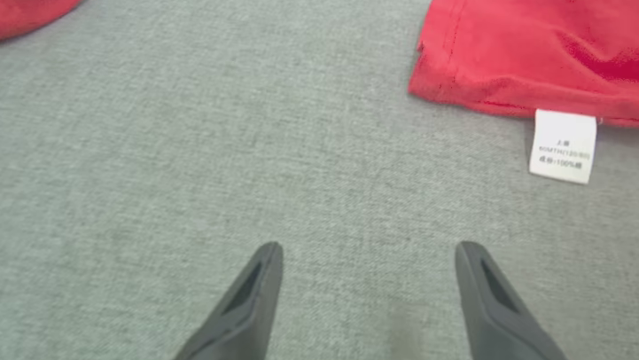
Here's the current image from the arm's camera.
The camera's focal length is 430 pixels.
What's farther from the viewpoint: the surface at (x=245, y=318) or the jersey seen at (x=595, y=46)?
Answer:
jersey seen at (x=595, y=46)
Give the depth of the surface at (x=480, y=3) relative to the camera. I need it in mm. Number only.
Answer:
230
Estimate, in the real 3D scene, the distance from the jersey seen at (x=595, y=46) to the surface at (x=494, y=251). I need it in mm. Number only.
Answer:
139
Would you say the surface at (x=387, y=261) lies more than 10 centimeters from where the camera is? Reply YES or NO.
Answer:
YES
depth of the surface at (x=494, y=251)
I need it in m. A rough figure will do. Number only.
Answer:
0.15
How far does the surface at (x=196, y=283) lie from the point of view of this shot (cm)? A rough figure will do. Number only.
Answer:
14
